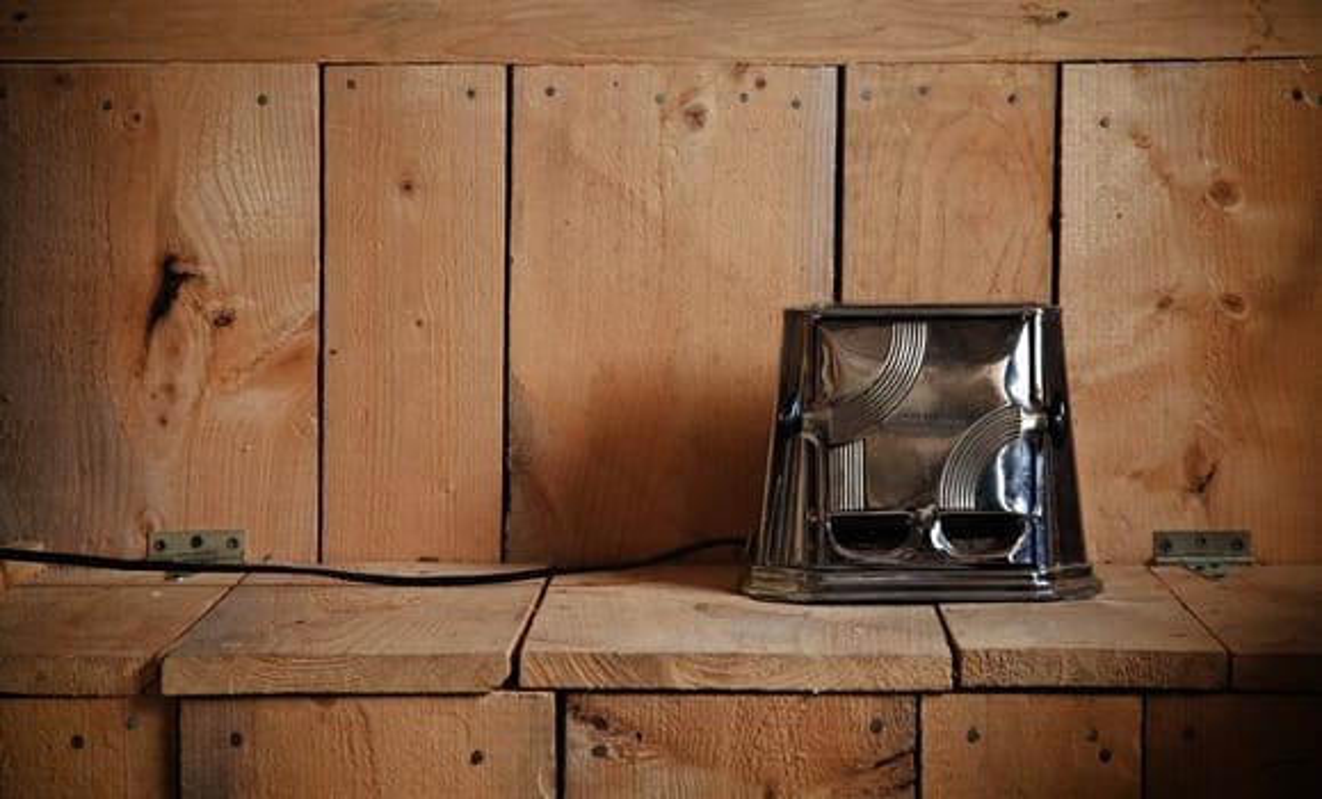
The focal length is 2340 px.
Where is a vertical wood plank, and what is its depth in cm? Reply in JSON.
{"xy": [414, 313], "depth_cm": 144.8}
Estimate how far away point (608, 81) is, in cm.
144.8
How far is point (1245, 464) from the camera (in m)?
1.44
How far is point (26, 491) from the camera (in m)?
1.45
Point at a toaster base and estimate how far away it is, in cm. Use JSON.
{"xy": [919, 585], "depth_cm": 131.5}
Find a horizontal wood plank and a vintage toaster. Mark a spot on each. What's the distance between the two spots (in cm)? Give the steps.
Horizontal wood plank: pixel (724, 640), depth ≈ 123.9 cm
Vintage toaster: pixel (919, 457), depth ≈ 131.2 cm
Gap in the image plane ≈ 14.6 cm
Depth gap = 131.2 - 123.9 = 7.3 cm
Straight-line distance = sqrt(gap in the image plane^2 + depth gap^2) = sqrt(14.6^2 + 7.3^2) = 16.3 cm
